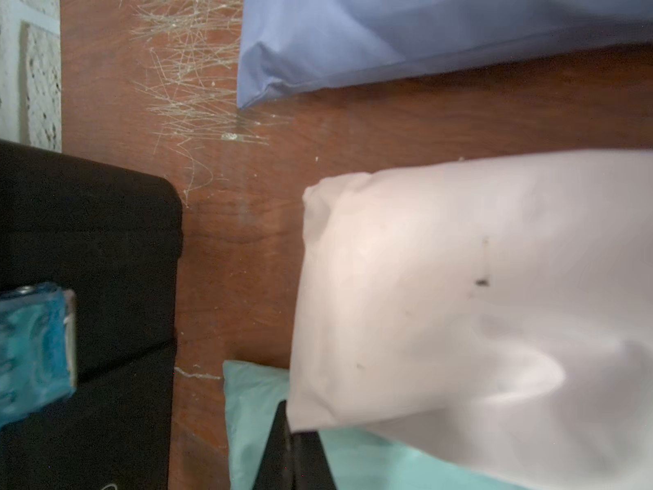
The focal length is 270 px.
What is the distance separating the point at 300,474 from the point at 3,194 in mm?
127

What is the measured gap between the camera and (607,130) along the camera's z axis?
9.2cm

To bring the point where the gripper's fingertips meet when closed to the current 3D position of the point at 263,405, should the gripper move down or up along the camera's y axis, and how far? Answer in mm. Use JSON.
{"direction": "down", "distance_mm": 22}

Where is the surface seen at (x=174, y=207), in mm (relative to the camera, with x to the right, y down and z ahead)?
(-93, -21, 158)

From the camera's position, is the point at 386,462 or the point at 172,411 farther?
the point at 172,411

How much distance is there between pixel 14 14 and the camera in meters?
0.211

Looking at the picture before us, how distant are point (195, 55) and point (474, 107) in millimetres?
154

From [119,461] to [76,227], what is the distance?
0.423 ft

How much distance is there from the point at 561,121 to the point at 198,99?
0.555 ft

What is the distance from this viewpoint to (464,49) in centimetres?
8.5

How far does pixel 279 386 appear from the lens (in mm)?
134

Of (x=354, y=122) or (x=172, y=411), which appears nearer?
(x=354, y=122)

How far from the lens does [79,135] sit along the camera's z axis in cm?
21.4

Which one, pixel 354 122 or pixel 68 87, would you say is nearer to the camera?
pixel 354 122

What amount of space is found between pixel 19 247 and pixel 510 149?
0.177 m

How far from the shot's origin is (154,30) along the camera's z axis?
17.1cm

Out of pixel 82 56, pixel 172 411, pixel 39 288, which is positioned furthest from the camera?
pixel 82 56

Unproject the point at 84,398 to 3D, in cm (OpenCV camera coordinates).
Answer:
(-11.6, 6.9, 11.7)

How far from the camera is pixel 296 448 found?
0.067 m

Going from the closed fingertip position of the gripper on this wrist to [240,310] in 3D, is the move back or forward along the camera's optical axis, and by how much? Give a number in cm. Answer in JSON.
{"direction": "forward", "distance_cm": 6.2}

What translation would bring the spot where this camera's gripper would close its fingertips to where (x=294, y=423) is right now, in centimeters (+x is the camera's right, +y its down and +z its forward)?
(0.2, -0.6, -1.7)

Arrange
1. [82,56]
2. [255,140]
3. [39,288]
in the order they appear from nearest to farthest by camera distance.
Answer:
[39,288]
[255,140]
[82,56]

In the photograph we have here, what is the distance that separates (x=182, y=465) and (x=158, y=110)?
0.236m

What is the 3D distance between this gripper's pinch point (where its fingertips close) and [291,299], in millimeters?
55

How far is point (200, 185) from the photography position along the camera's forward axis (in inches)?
6.37

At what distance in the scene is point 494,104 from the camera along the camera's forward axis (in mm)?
103

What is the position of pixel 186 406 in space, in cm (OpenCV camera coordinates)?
(-9.8, 10.5, 17.9)
